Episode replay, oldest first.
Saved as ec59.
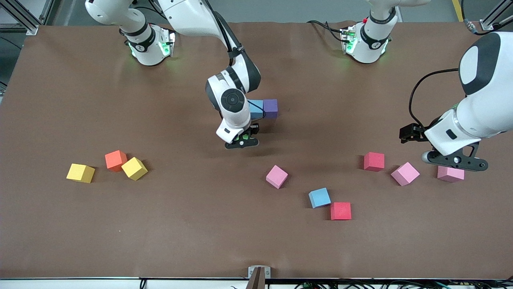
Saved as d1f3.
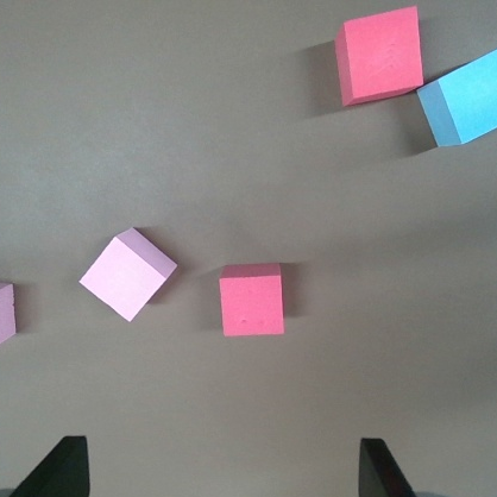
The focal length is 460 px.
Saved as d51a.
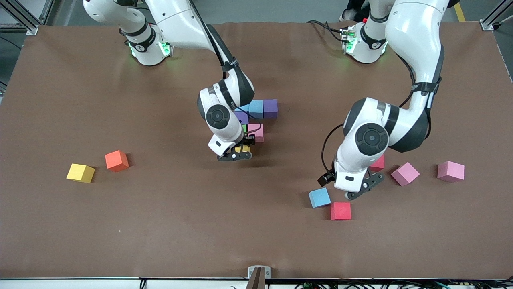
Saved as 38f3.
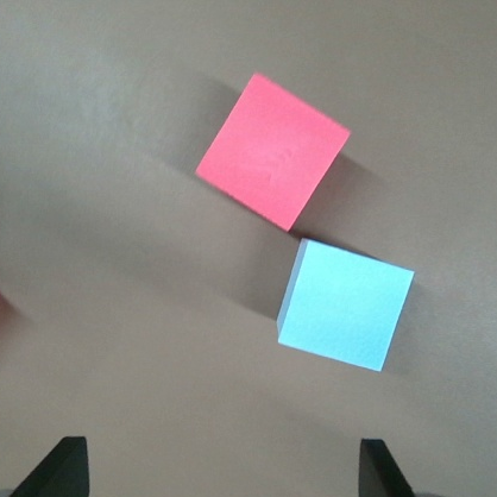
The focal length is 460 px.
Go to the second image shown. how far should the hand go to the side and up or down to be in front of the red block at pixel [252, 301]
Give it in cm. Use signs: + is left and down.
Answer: (-1.0, -2.7)
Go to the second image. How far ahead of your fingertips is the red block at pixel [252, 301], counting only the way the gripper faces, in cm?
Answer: 28.8
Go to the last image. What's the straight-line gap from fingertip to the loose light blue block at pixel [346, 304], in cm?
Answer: 12.1
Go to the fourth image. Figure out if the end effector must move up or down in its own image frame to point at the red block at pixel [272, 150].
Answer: up
